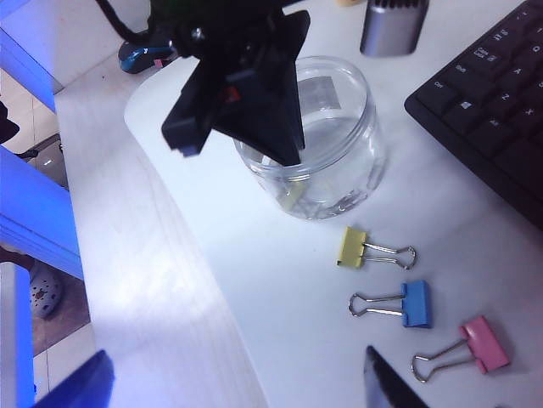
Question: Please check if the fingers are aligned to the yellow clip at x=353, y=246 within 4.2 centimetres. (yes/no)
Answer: no

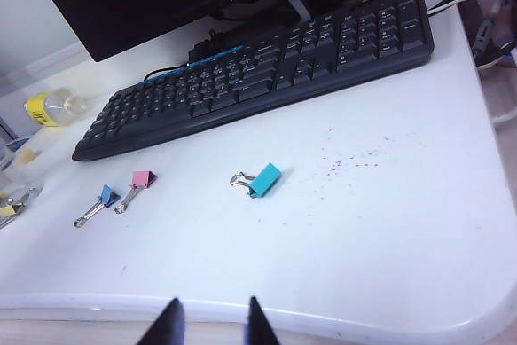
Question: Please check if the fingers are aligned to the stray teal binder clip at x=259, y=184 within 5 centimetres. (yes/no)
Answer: no

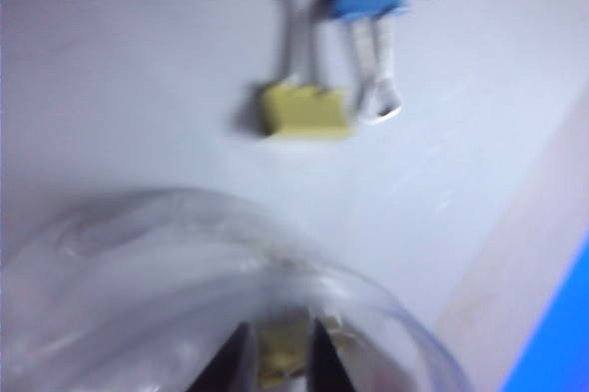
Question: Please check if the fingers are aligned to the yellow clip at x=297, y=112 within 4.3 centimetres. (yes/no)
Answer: yes

